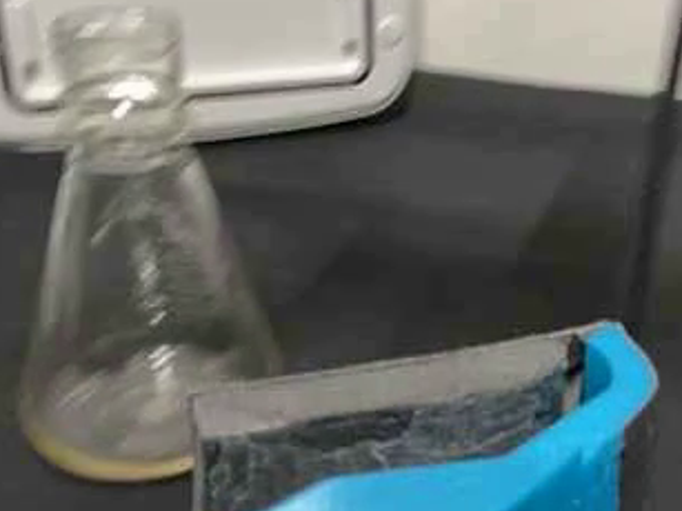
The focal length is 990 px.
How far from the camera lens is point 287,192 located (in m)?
0.532

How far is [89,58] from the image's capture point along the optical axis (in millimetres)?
289

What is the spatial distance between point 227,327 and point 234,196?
21.8cm

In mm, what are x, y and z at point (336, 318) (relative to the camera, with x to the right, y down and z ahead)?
(-2, 26, 407)

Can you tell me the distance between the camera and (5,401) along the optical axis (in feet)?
1.193

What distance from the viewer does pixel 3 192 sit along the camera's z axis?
538mm

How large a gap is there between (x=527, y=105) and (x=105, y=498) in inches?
17.40

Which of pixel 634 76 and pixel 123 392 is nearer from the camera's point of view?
pixel 123 392

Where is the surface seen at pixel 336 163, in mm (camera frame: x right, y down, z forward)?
(-2, -53, 572)

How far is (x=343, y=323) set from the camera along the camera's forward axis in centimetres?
40.3

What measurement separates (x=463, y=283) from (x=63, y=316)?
18.0 cm

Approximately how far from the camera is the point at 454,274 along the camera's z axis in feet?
1.446

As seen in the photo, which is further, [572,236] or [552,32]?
[552,32]

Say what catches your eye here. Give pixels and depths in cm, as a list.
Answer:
- flask (136, 254): 30.3 cm

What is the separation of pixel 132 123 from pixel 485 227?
0.765ft

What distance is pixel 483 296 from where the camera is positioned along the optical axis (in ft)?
1.380

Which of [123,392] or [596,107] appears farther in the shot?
[596,107]

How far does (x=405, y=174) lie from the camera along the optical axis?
556 millimetres
